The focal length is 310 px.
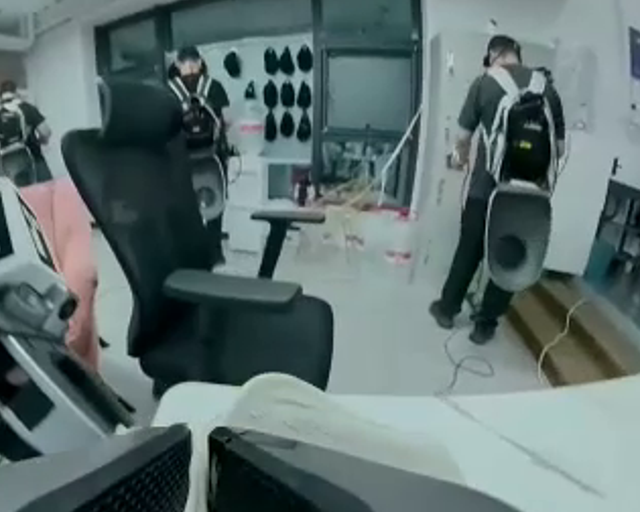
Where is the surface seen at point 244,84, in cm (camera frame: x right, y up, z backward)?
(-65.0, 175.1, -287.6)

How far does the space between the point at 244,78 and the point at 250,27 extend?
0.528 m

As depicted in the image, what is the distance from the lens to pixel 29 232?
4.54 inches

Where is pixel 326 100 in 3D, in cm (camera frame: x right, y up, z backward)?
(12.4, 147.0, -289.4)

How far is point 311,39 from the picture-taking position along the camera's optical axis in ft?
8.946

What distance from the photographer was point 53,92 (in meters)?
2.561

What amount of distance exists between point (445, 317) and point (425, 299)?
1.052 ft

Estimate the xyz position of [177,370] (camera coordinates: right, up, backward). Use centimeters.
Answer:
(-32.8, -28.1, -65.3)

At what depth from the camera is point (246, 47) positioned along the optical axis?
276.5 centimetres

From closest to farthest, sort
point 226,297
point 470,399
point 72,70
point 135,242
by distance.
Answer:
point 470,399 < point 226,297 < point 135,242 < point 72,70

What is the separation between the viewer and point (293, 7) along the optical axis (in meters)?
2.636

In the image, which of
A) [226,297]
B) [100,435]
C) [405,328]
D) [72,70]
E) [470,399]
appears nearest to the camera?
[100,435]

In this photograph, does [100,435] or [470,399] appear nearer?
[100,435]

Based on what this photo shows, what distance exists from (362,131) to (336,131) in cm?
24.4

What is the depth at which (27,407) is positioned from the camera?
9.1 centimetres

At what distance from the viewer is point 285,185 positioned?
3141 millimetres

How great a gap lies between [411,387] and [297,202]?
207.4cm

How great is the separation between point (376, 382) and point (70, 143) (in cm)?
145.0

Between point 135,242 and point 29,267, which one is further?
point 135,242

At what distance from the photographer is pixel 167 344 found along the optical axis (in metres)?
0.721

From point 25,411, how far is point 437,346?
1.872 metres

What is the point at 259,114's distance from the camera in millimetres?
2592
